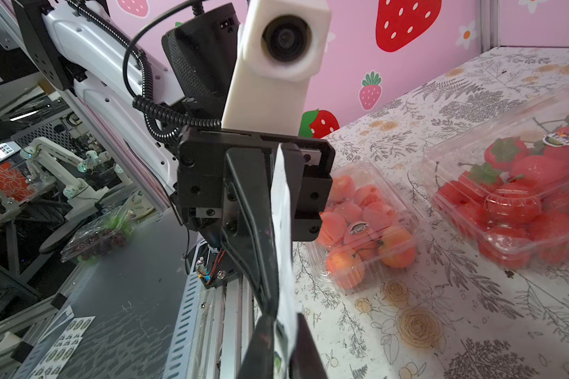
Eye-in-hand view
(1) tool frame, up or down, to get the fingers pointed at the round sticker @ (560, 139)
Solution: up
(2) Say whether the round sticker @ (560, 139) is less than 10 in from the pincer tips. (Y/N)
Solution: N
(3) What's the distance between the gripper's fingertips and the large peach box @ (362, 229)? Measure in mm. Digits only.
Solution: 231
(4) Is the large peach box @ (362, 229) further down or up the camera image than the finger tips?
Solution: up
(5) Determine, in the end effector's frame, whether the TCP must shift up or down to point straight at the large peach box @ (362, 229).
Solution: down
